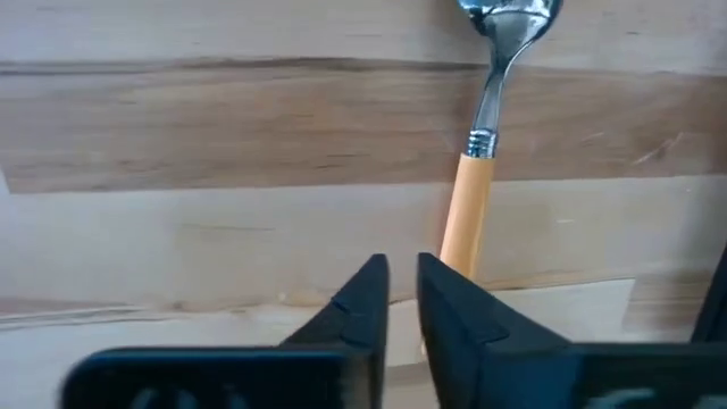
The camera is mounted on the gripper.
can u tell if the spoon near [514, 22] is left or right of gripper right
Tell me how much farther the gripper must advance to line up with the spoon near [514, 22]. 44 millimeters from the fingertips.
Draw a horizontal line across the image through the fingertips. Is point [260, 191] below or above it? Point [260, 191] appears above the fingertips in the image.
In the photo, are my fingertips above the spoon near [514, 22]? No.
